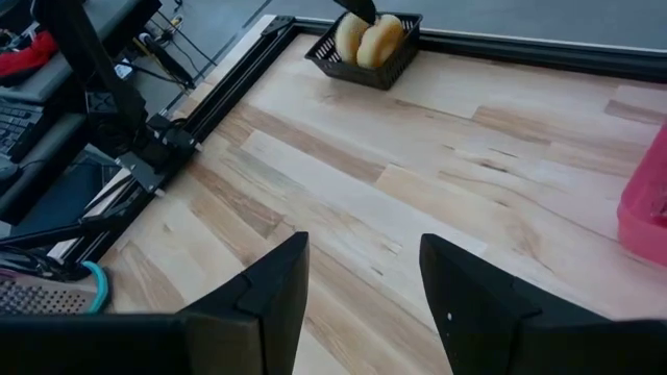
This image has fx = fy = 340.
- Along whichever side is longest, how long is the paler pastry seen at 383,35 in millimetres? No need to be exact.
= 82
- How broad is the paler pastry seen at 383,35 in millimetres? No need to be exact.
= 48
- Estimate the distance that separates the paler pastry seen at 383,35 and the small black basket seen at 378,77. Use millimetres. No need to be exact.
= 55
- Estimate the distance between the camera and the small black basket. Use millimetres. No need to be exact.
= 480
